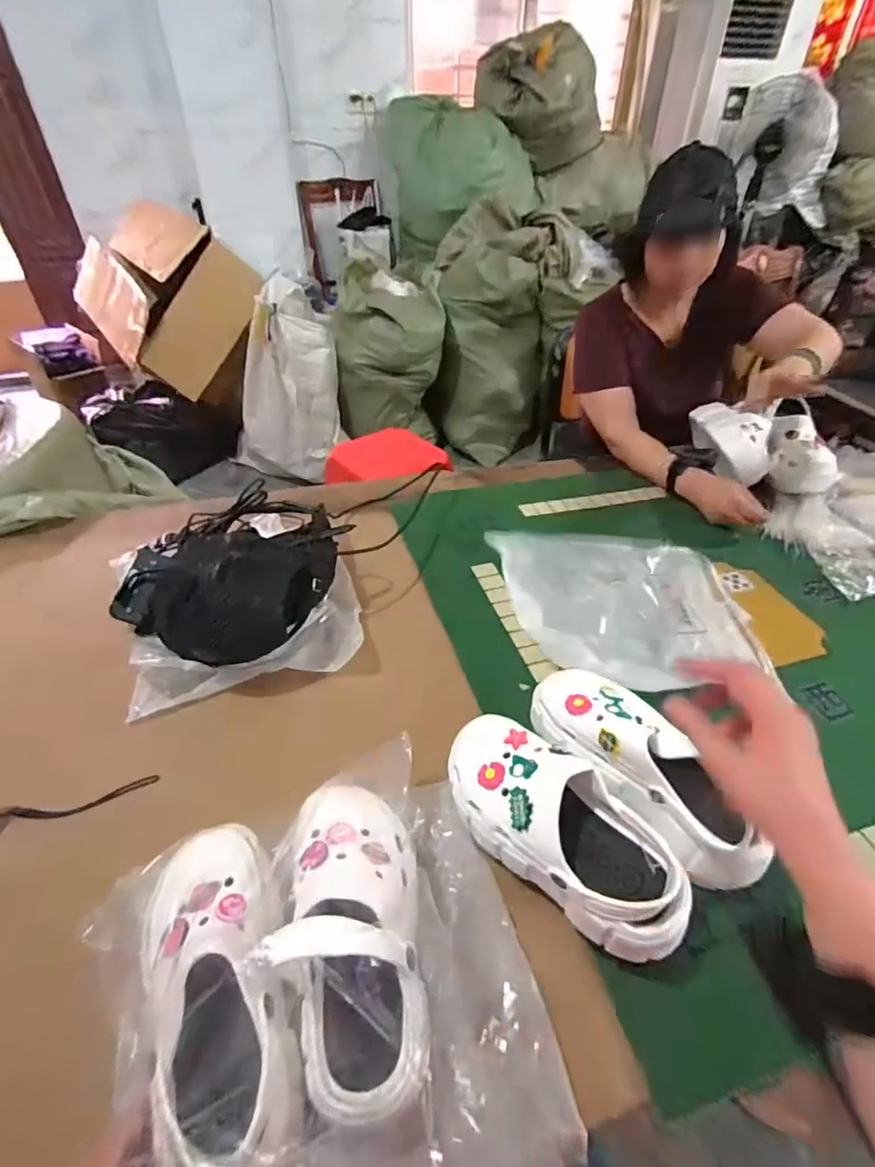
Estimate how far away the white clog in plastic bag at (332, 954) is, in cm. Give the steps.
Edges: (327, 784), (351, 1128)
Physical size ≈ 26.8 cm
Size in the image = √((351 - 327)² + (1128 - 784)²) = 345 px
Focal length ≈ 520 px
Distance = focal length × physical size / size in the image = 520 × 26.8 / 345 = 40.4 cm
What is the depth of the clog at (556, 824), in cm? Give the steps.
Edges: (454, 738), (686, 935)
Physical size ≈ 28.1 cm
Size in the image = √((686 - 454)² + (935 - 738)²) = 304 px
Distance = focal length × physical size / size in the image = 520 × 28.1 / 304 = 48.1 cm
